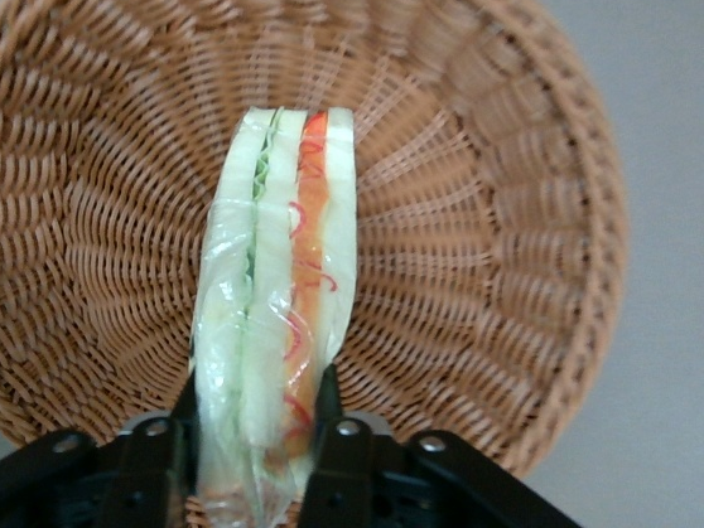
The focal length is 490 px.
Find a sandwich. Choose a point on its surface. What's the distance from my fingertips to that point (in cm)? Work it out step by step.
Where the fingertips would meet: at (267, 388), depth ≈ 16.3 cm
Sandwich: at (281, 251), depth ≈ 15.4 cm
Forward = object depth − fingertip depth = 15.4 − 16.3 = -0.9 cm
Right of the fingertips ≈ 0.5 cm
Down from the fingertips ≈ -4.6 cm
Straight-line distance = √(forward² + right² + down²) = √((-0.9)² + 0.5² + (-4.6)²) = 4.7 cm
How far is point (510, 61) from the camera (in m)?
0.19
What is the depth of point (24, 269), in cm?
24.1
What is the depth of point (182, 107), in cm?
23.5
